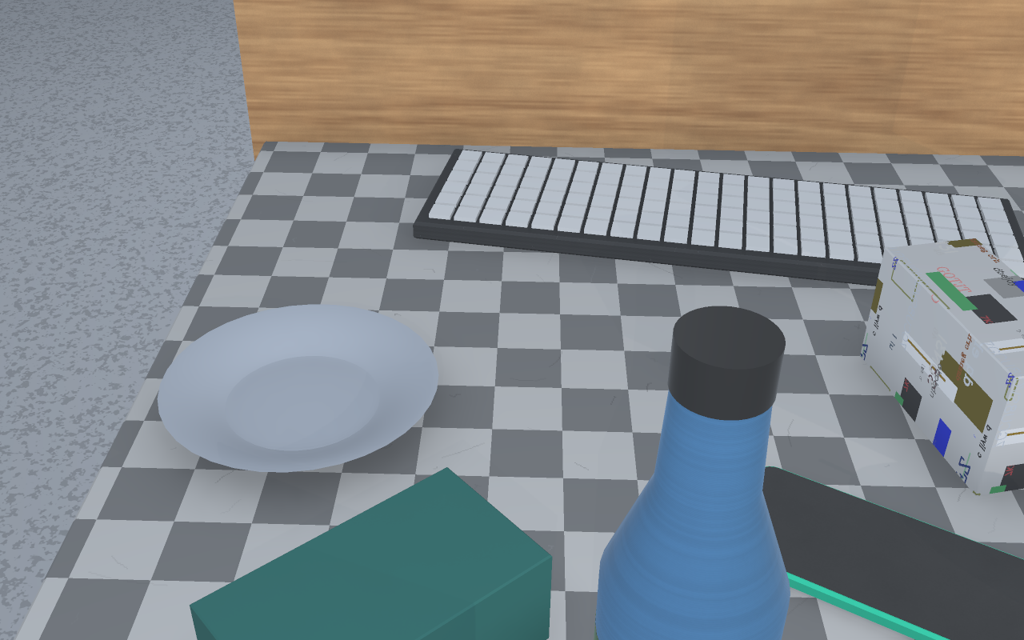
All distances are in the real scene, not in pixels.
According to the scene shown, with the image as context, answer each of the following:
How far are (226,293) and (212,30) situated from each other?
8.948ft

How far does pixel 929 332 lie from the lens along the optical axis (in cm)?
60.5

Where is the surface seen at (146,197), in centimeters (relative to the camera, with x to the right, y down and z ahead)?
(-78.8, -26.5, 236.5)

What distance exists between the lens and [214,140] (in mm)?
2608

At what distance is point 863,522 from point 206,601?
1.048 ft

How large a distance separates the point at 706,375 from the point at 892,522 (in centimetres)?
31.3

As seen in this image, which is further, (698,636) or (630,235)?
(630,235)

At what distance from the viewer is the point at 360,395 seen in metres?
0.641

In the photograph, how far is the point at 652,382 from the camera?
2.166 ft

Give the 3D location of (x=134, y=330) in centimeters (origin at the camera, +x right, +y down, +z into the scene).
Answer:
(-67.1, 1.8, 194.7)

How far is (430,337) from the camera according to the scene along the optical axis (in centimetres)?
69.8

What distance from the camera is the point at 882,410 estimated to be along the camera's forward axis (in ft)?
2.099

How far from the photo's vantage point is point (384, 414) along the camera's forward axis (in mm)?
621

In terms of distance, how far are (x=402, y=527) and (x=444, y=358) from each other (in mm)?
209

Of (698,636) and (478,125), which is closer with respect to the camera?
(698,636)

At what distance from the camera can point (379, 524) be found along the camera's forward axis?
19.03 inches

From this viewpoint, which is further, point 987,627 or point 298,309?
point 298,309

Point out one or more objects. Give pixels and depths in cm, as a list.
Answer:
- keyboard (702, 217): 80.0 cm
- box (954, 354): 58.4 cm
